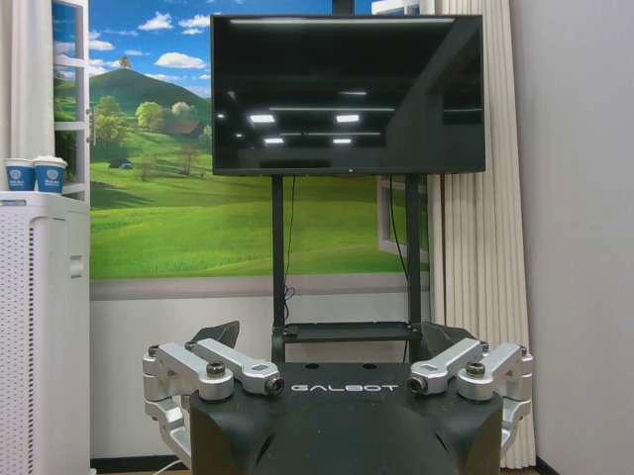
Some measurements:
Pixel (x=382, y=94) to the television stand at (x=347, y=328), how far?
My estimate is 85.9 centimetres.
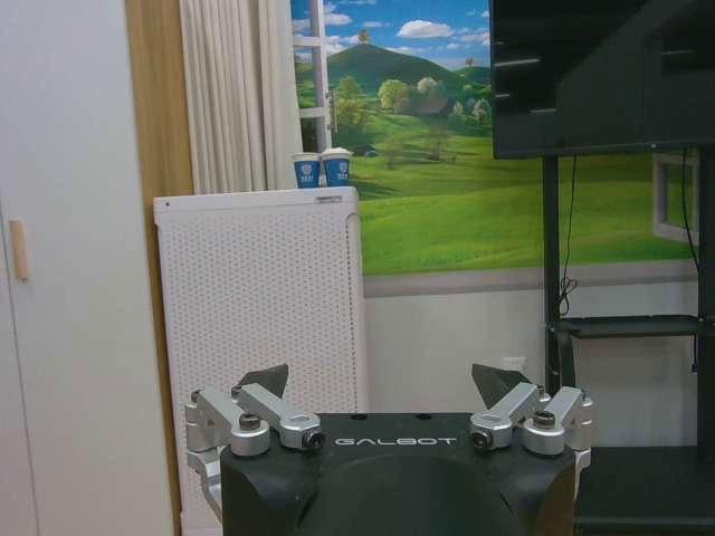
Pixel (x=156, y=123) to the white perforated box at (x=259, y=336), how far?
My estimate is 70.2 centimetres.
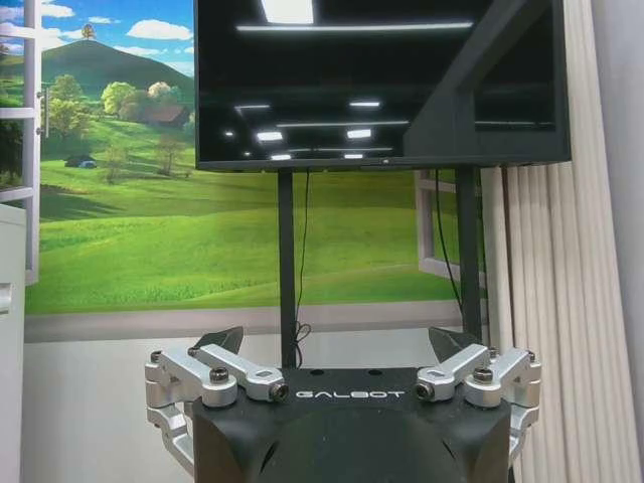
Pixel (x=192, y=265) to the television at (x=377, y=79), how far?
My estimate is 75.3 centimetres.
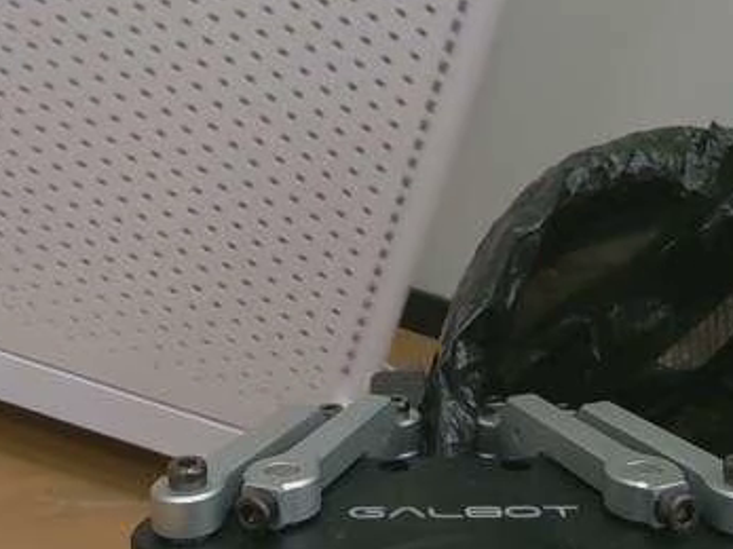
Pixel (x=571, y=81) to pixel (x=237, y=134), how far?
My estimate is 56.2 centimetres.
